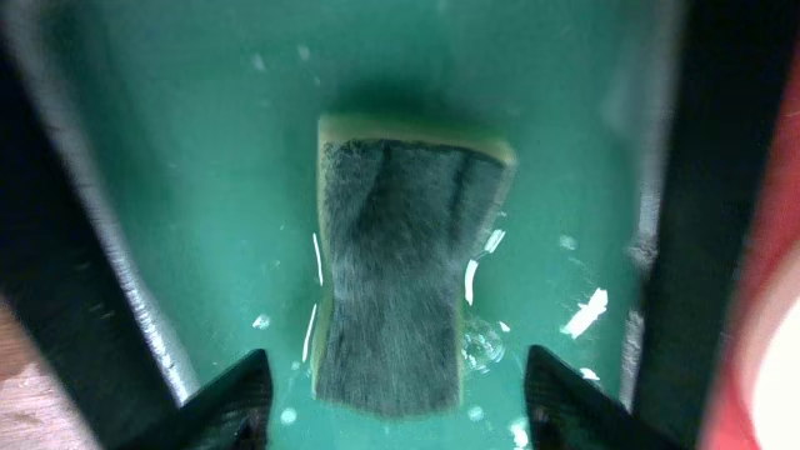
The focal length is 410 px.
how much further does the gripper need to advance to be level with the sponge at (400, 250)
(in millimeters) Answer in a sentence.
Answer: That'd be 30 millimetres.
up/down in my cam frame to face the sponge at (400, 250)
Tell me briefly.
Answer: Up, as the camera sees it.
